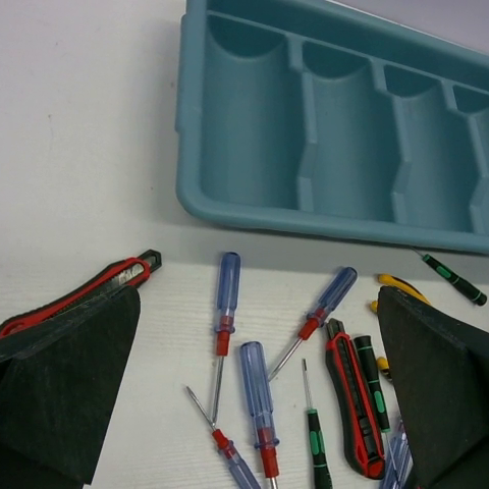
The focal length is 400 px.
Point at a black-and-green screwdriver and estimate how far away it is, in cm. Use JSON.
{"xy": [321, 469], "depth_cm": 37.1}
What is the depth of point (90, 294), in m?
0.346
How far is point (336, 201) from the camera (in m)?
0.470
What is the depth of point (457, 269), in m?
0.524
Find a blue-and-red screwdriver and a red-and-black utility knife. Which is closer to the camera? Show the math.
Blue-and-red screwdriver: pixel (338, 287), depth ≈ 43.6 cm
Red-and-black utility knife: pixel (362, 430), depth ≈ 39.2 cm
Comparison: 39.2 < 43.6
Answer: red-and-black utility knife
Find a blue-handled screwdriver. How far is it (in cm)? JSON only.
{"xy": [236, 466], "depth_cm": 34.7}
